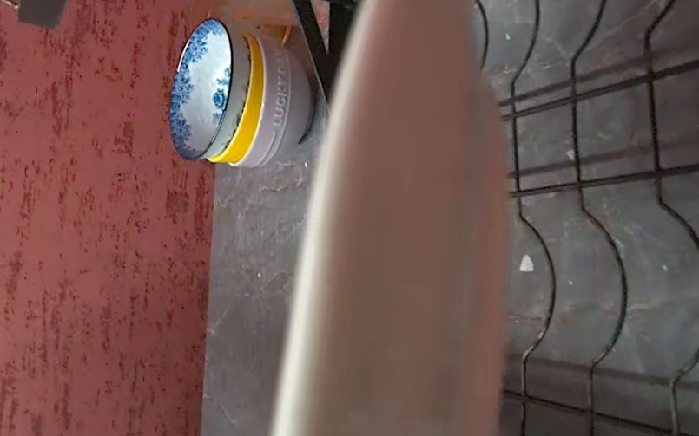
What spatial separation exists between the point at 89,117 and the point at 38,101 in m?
0.062

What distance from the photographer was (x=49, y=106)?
699 mm

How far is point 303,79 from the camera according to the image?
1.655 feet

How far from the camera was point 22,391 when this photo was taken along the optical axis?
674 millimetres

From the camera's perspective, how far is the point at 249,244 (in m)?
0.641

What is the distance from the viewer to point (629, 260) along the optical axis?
27.1cm

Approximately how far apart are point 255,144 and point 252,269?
0.184 meters

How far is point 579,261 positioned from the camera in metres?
0.292

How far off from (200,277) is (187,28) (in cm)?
33.0

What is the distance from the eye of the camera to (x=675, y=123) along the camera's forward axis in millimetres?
253

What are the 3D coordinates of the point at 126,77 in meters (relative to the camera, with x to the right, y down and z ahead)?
(-0.299, -0.178, 0.751)

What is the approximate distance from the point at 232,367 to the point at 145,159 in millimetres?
285

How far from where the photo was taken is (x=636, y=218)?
0.880ft

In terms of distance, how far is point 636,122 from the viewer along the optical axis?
10.52 inches

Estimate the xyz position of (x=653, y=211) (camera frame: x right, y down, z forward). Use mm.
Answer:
(129, -4, 262)

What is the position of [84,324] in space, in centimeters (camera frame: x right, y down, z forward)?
(-32.6, 11.9, 71.4)
